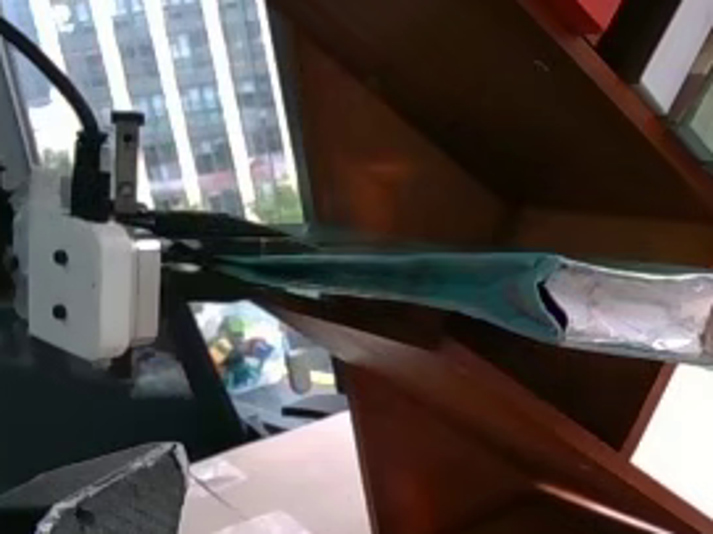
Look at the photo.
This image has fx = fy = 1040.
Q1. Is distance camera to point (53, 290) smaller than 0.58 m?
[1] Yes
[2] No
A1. [1] Yes

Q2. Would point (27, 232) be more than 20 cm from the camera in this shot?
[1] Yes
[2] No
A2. [1] Yes

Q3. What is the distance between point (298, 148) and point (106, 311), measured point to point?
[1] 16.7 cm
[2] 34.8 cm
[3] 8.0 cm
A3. [1] 16.7 cm

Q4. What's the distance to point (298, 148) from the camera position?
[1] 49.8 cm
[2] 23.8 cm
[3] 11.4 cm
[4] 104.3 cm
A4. [1] 49.8 cm

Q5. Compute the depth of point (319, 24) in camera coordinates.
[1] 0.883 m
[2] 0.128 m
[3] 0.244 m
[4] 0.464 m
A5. [4] 0.464 m

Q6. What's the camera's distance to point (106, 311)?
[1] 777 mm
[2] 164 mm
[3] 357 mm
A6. [3] 357 mm

